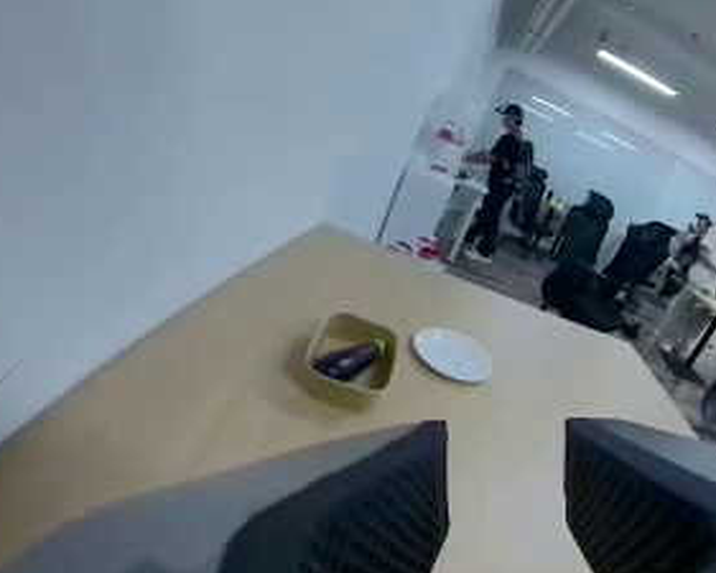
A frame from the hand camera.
1. Please compare pixel (222, 98) and pixel (314, 98) and say which is nearer to the camera.
Pixel (222, 98)
2. Which sits further from the lens, pixel (559, 57) or pixel (531, 505)?
Pixel (559, 57)
3. Which has the lower depth value, pixel (625, 128) or pixel (459, 77)?
Pixel (459, 77)
4. Is pixel (358, 171) in excess of 2.8 m from the lens? Reply YES or NO.
NO
5. Pixel (314, 98) from pixel (625, 128), distance? I need it in m.
~4.77 m
6. Please give distance of pixel (222, 98) from pixel (358, 171). I need it in m.
~0.80 m
